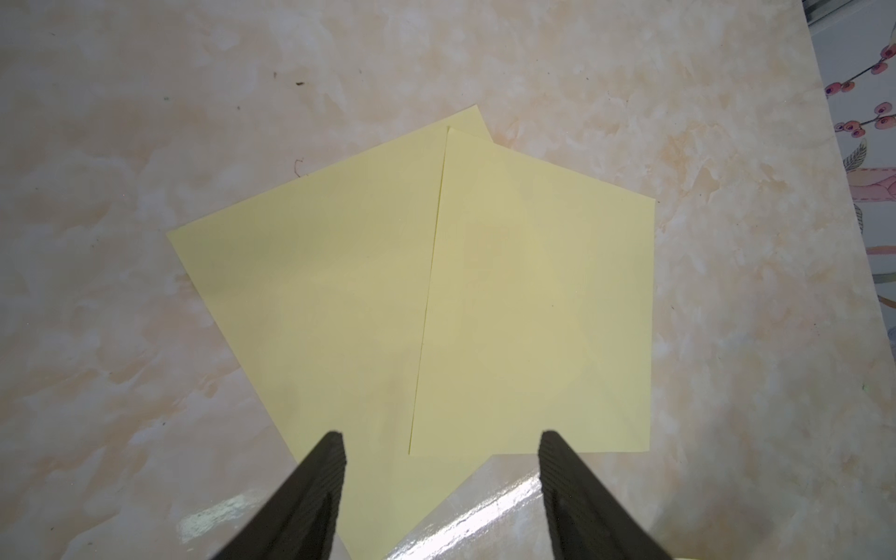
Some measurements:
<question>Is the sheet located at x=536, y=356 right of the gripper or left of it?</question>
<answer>Right</answer>
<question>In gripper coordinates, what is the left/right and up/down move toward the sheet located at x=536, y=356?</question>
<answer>Right 0.065 m; down 0.061 m</answer>
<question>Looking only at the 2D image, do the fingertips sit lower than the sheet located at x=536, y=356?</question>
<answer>Yes</answer>
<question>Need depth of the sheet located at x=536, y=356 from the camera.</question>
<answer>0.221 m</answer>
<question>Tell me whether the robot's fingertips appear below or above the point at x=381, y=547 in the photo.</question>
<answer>Above</answer>
